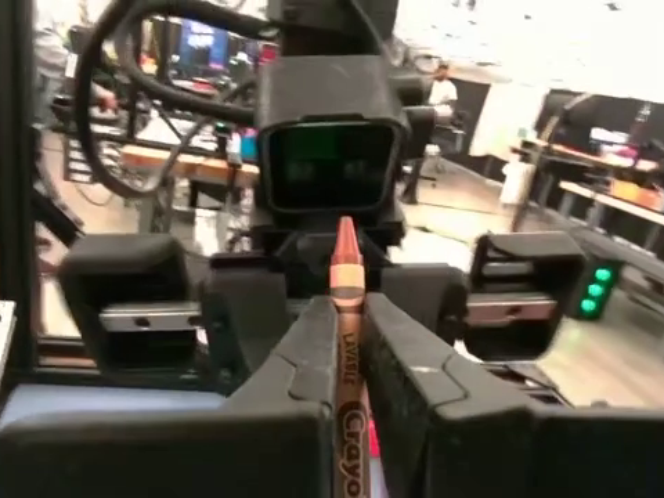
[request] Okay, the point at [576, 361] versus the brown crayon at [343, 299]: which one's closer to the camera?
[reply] brown crayon at [343, 299]
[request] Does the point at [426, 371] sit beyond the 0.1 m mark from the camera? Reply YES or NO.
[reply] NO.
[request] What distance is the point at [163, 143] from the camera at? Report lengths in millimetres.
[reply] 1957
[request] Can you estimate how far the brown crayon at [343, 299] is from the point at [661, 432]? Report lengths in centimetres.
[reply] 7.3
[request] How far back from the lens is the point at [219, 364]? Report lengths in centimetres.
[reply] 16.0
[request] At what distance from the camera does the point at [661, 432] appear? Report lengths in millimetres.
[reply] 37
